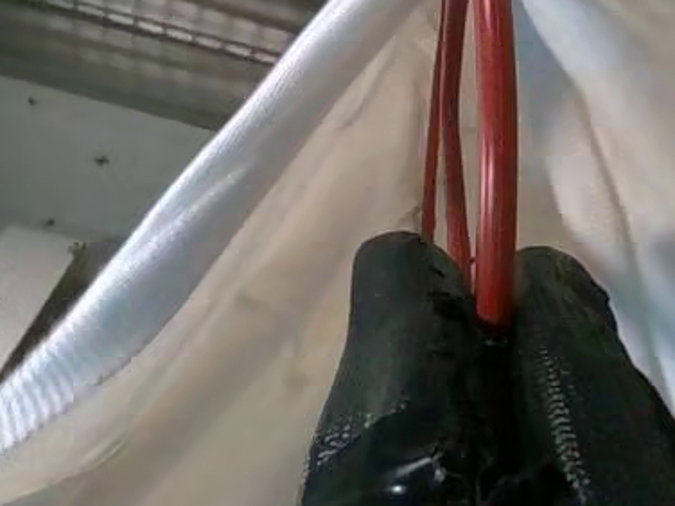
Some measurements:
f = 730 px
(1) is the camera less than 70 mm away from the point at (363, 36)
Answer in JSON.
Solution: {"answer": false}
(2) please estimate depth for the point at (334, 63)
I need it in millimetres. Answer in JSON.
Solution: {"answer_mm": 107}
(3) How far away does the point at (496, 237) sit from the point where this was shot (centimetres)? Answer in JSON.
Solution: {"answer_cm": 7.8}
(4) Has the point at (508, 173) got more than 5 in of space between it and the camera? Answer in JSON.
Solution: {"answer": false}
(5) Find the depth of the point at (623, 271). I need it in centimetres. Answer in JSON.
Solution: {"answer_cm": 13.5}
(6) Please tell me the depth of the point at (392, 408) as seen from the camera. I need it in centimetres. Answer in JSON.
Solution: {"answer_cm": 6.2}
